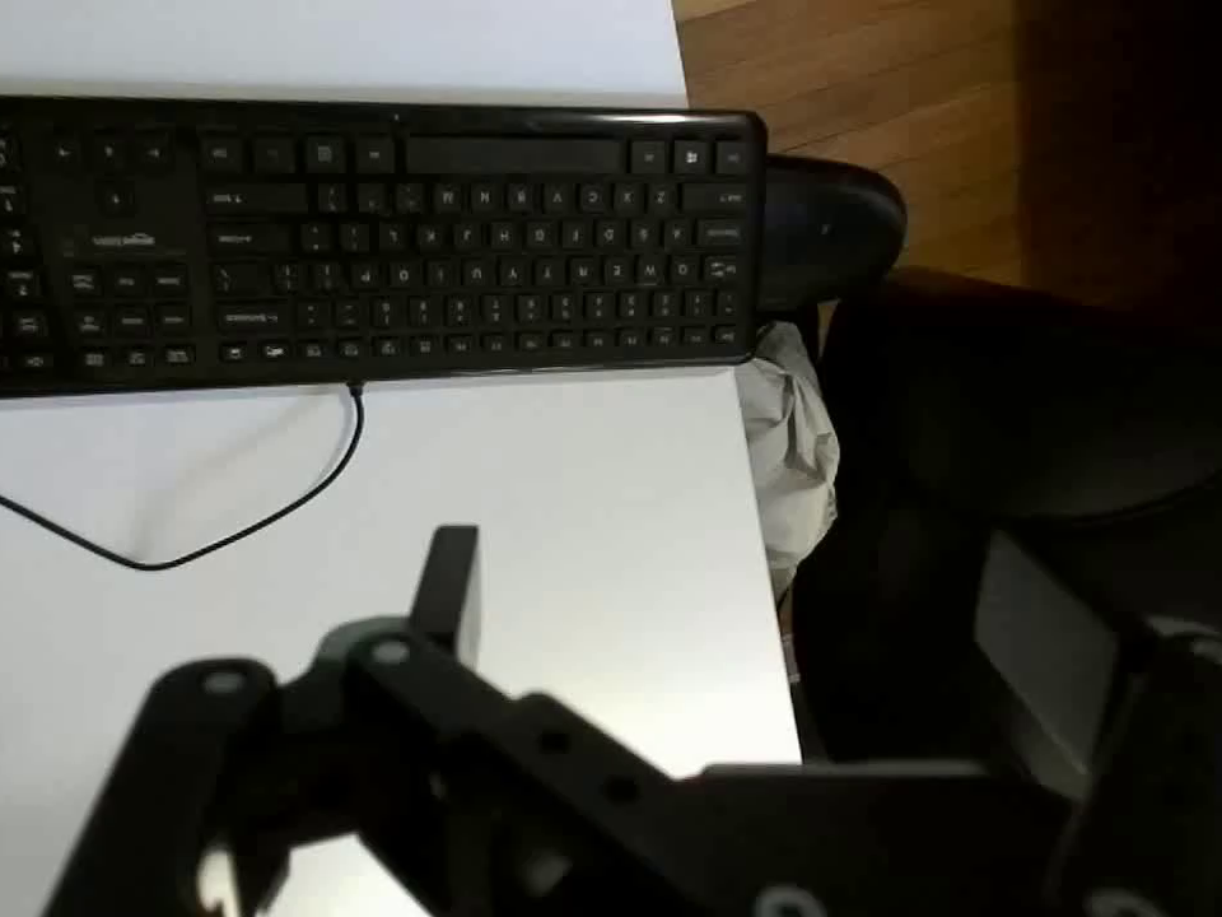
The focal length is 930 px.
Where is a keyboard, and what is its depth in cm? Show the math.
Pixel: (289, 250)
Endpoints: (280, 383), (285, 101)
Span in the image = sqrt((285 - 280)^2 + (383 - 101)^2) = 282 px
True span: about 13.6 cm
Distance from the camera = focal length * true span / span in the image = 930 * 13.6 / 282 = 44.9 cm
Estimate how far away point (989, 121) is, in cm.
138.0
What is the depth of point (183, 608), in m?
0.536
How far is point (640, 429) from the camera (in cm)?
56.4
